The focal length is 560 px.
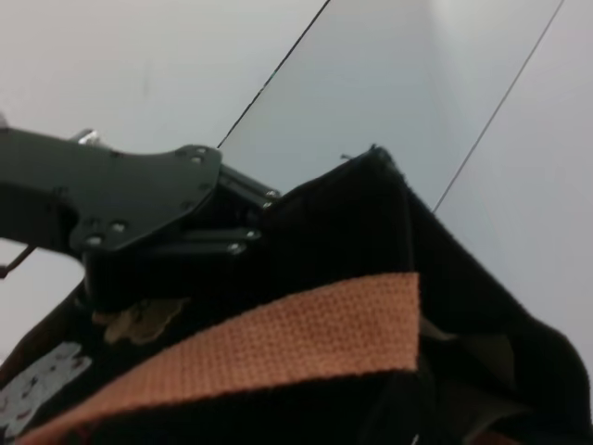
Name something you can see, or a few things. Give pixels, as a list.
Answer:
- handle (278, 338)

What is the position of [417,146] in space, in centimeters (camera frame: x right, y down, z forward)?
(14.2, -9.5, 69.5)

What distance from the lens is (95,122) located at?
742mm

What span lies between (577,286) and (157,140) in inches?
22.36

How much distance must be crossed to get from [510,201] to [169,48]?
488 millimetres

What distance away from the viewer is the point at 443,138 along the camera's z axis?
68.4cm

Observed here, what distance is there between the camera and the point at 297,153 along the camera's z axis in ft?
2.549

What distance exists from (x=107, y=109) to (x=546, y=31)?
56.3 cm

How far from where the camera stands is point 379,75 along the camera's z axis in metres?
0.772

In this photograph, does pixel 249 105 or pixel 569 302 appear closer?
pixel 569 302

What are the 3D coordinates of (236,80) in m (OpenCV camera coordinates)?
(-0.100, -0.217, 0.851)

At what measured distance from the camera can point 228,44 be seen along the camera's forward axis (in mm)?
824

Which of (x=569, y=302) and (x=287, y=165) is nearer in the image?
(x=569, y=302)

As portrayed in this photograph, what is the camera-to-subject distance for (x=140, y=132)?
2.576 ft

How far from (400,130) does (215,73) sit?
29.4 centimetres

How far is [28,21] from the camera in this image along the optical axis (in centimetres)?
65.0

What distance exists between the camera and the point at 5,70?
0.651m
